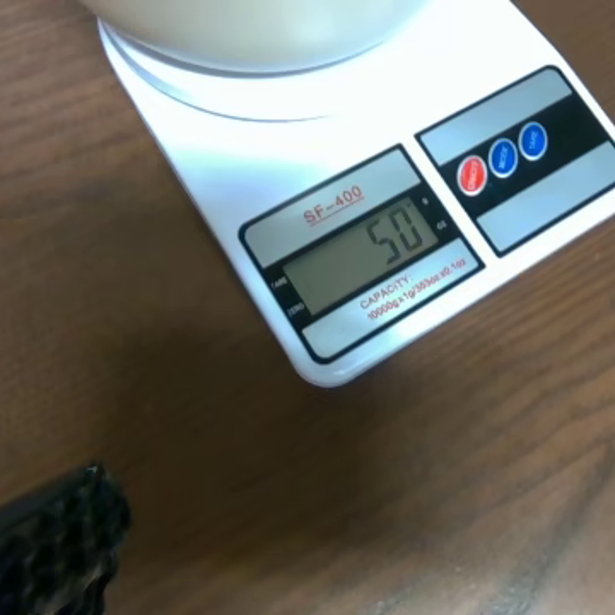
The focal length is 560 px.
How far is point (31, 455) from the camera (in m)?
0.178
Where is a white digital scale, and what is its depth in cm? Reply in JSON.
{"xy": [395, 171], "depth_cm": 19.7}
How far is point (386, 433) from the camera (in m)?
0.187
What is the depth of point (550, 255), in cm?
21.2
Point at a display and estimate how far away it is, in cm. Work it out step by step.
Pixel: (385, 240)
Opposite edges: (297, 291), (423, 218)
Size in the image = √((423 - 297)² + (291 - 218)²) = 146 px
True size ≈ 5.0 cm
Depth = focal length · true size / size in the image = 560 · 5.0 / 146 = 19.2 cm
